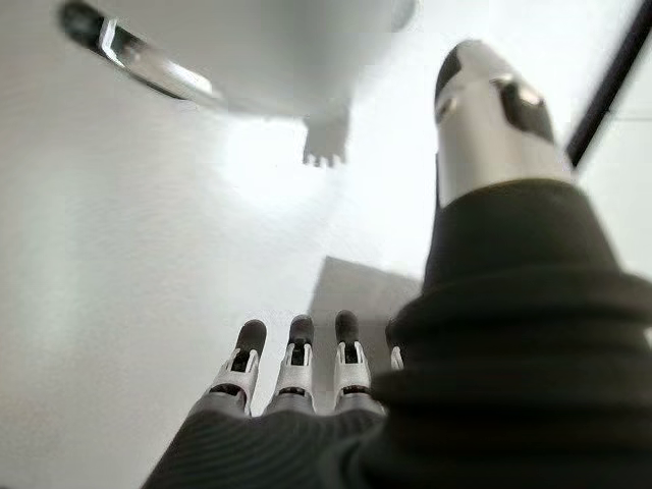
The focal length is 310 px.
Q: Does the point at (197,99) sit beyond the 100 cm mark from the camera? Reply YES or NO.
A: NO
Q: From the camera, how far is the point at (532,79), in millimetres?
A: Around 637 mm.
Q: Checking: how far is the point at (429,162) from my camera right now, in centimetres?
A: Roughly 67.1 cm.
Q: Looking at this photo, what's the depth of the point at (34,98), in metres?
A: Estimated at 0.558 m.
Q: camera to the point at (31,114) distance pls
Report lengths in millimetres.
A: 566 mm.
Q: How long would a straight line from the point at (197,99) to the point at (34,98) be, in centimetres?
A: Approximately 28.3 cm.
